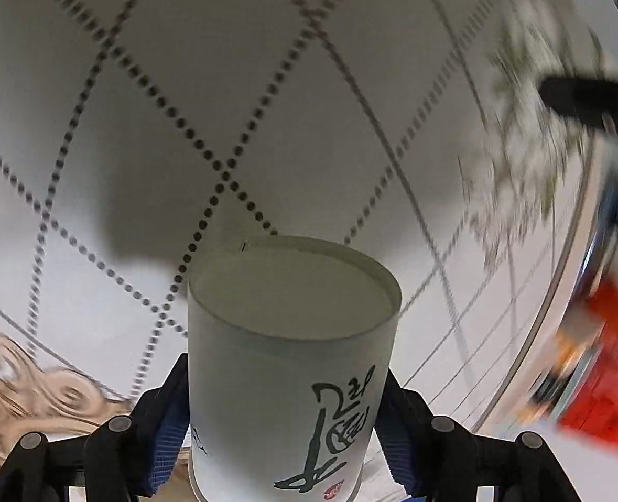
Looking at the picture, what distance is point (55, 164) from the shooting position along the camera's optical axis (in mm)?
73

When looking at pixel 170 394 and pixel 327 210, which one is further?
pixel 327 210

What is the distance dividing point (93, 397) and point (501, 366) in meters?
0.316

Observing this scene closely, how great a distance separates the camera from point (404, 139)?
4.41 inches

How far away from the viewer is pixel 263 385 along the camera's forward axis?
0.203 feet

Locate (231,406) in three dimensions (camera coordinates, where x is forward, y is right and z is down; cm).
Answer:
(6.5, -1.7, 3.5)

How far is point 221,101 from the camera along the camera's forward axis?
8.6cm

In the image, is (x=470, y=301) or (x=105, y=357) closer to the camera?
(x=105, y=357)

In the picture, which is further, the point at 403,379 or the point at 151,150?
the point at 403,379

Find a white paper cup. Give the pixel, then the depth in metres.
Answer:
[290, 382], 0.062 metres

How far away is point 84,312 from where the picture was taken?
97 millimetres

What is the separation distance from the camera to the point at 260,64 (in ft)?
0.276

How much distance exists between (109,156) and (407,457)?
117mm

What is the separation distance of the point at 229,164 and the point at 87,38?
0.062 meters

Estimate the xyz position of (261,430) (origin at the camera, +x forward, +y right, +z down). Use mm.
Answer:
(65, -10, 41)

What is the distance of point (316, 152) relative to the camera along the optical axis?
103 millimetres

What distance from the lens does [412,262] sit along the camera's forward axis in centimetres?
14.2

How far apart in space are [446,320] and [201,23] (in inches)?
7.20
